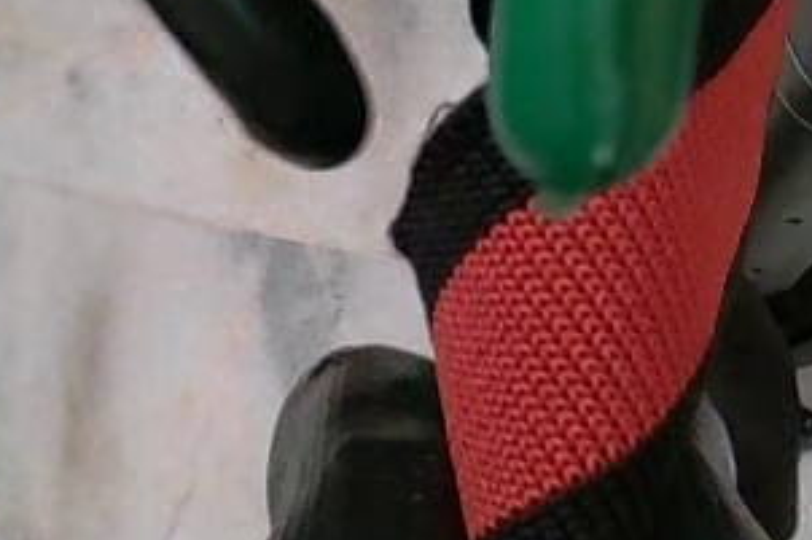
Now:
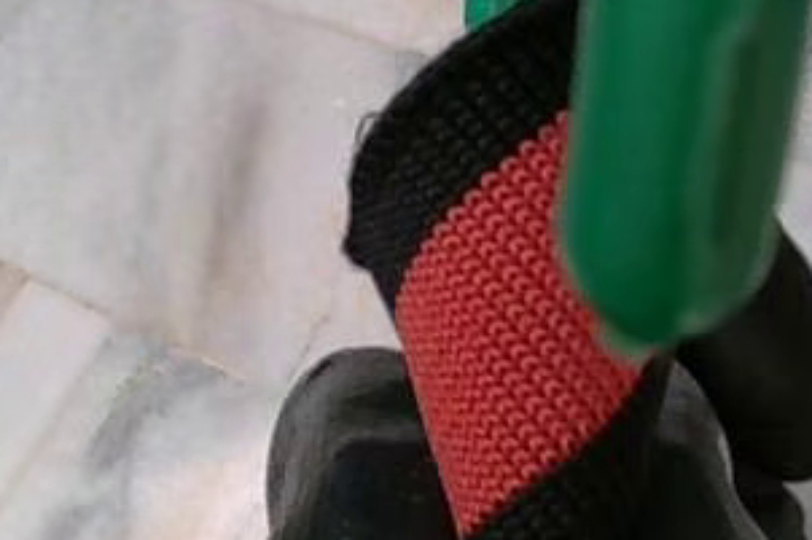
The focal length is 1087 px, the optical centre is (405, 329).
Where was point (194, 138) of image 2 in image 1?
[41, 332]
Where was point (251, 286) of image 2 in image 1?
[110, 472]
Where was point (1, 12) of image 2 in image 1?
out of view
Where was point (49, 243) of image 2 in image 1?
out of view
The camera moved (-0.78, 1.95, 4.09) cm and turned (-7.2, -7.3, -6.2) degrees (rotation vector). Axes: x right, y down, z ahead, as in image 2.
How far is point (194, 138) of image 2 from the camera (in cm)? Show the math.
Same point in image 1: (41, 332)
Lens distortion: small
With the camera's turn undone = (41, 332) rotated by (7.2, 7.3, 6.2) degrees = (196, 166)
Parallax in y = 166 − 138 = 28 px
Pixels from centre = 166 − 329 = -163 px
Depth = (focal length × move down − pixels from centre × move ahead) ÷ parallax = (1087 × 1.95 − (-163) × 4.09) ÷ 28 = (2119.65 − (-666.67)) ÷ 28 = 2786.32 ÷ 28 = 99.5 cm
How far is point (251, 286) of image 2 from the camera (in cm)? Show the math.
Same point in image 1: (110, 472)
Lens distortion: small
With the camera's turn undone = (110, 472) rotated by (7.2, 7.3, 6.2) degrees = (250, 309)
Parallax in y = 309 − 286 = 23 px
Pixels from centre = 309 − 329 = -20 px
Depth = (focal length × move down − pixels from centre × move ahead) ÷ parallax = (1087 × 1.95 − (-20) × 4.09) ÷ 23 = (2119.65 − (-81.8)) ÷ 23 = 2201.45 ÷ 23 = 95.7 cm
